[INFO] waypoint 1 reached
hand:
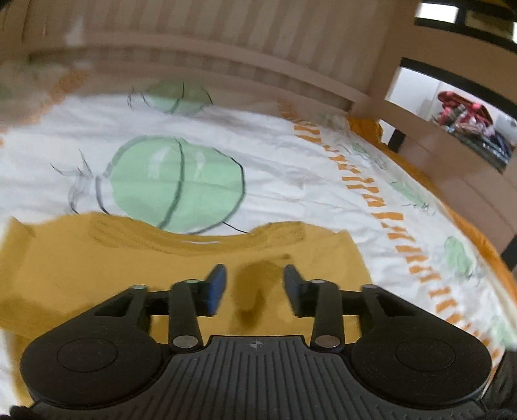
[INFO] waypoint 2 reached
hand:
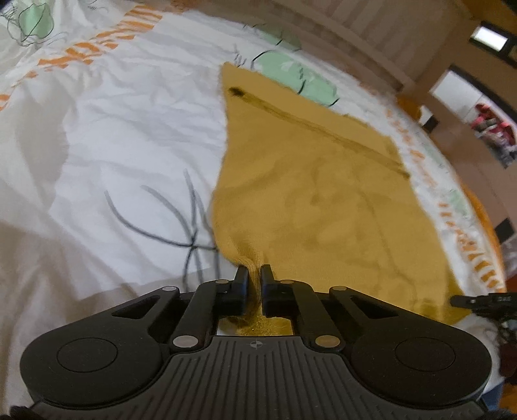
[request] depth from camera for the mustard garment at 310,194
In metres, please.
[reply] 0.242 meters
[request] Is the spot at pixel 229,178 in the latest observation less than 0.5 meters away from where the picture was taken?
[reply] yes
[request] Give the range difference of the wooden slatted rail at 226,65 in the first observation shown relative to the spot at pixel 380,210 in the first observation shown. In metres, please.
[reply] 0.438 meters
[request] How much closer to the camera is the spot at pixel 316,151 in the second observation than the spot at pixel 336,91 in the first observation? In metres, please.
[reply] 0.727 meters
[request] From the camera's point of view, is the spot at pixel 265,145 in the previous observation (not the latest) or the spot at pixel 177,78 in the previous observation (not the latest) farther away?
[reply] the spot at pixel 177,78 in the previous observation (not the latest)
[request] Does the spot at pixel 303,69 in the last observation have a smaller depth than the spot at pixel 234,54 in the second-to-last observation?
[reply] yes
